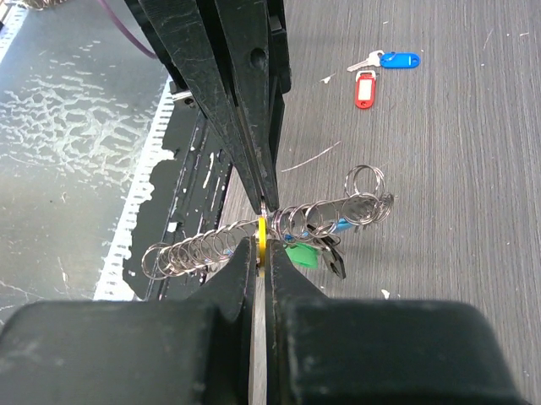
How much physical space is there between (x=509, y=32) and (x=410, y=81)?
0.138 m

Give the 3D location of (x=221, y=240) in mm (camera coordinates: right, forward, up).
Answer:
(-27, 205, -21)

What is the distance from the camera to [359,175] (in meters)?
0.381

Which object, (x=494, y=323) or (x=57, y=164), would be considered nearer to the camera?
(x=494, y=323)

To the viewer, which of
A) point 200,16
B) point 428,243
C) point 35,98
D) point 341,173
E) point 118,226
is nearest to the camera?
point 200,16

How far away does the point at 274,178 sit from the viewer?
0.603 feet

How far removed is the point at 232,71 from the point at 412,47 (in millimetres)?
368

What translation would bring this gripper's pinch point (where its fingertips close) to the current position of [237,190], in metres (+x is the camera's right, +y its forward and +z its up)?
(-0.032, 0.254, 0.037)

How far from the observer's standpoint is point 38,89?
20.83 inches

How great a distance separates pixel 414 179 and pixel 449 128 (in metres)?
0.078

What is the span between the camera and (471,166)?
0.361 meters

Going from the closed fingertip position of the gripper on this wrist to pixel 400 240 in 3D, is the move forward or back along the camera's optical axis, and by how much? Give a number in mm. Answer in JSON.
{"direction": "forward", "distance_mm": 198}

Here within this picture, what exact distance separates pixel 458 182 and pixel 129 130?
422 mm

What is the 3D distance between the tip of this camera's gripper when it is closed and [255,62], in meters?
0.087

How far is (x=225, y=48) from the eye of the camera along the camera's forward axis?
16.0cm

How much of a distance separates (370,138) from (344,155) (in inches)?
1.49

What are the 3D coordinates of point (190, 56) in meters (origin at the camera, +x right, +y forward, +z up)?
(-0.034, 0.151, 0.069)

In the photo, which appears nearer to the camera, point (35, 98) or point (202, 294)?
point (202, 294)

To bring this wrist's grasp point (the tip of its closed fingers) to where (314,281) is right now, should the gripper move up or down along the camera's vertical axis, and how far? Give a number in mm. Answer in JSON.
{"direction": "down", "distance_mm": 61}

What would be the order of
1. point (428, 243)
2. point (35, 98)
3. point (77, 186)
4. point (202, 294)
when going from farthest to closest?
point (35, 98), point (77, 186), point (428, 243), point (202, 294)

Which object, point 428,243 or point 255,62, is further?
point 428,243

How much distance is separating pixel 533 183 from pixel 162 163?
16.76 inches

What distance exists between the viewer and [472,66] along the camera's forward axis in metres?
0.405

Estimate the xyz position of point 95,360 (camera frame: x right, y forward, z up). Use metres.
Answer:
(-0.016, 0.031, -0.015)

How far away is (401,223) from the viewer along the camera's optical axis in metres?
0.353

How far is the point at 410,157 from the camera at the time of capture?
0.378m

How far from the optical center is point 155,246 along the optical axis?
362mm
